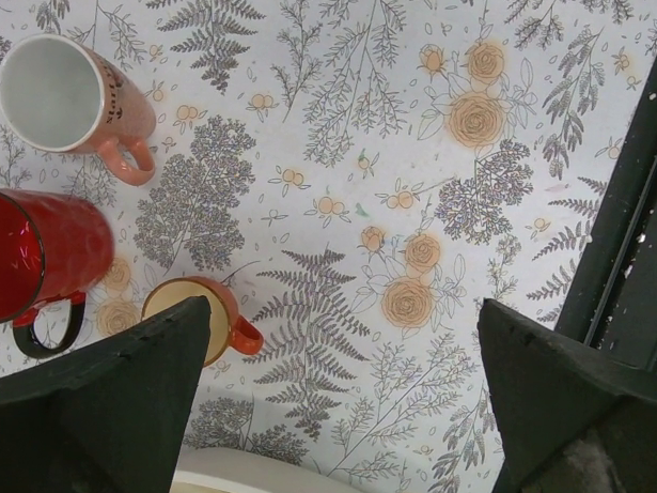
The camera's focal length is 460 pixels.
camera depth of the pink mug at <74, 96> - 318 mm.
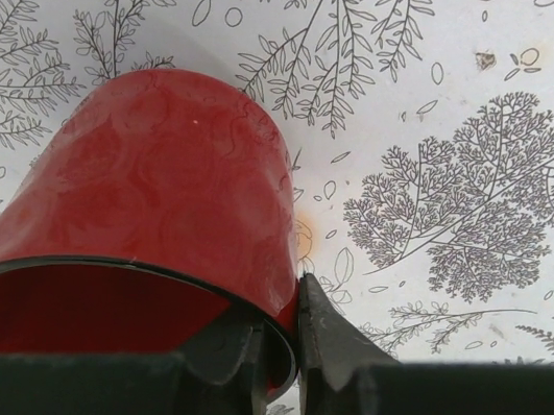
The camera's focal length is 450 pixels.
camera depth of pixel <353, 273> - 206 mm.
